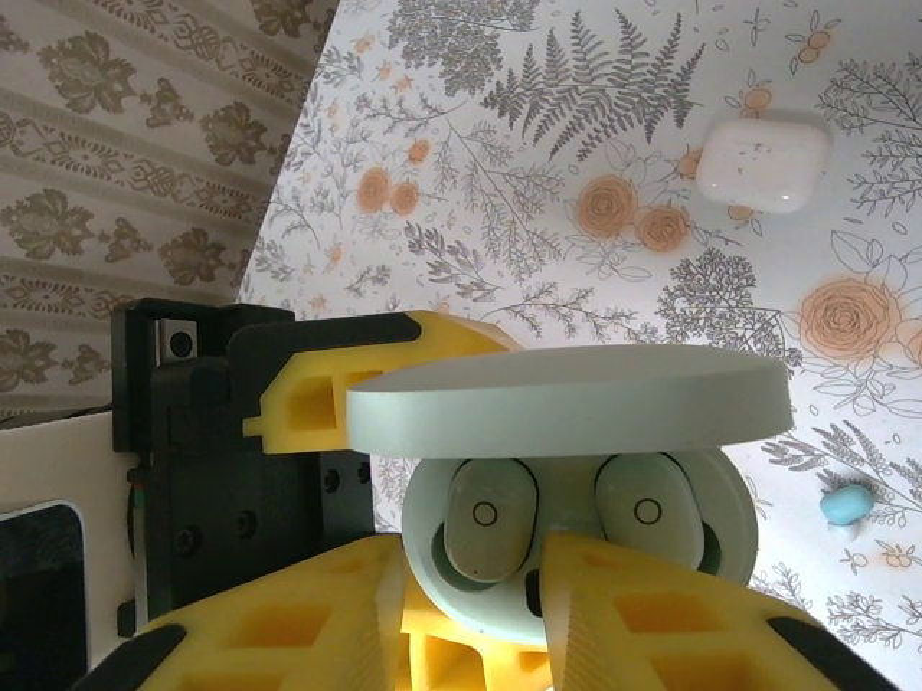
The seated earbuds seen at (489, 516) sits 0.8 centimeters from the gripper's fingertips.
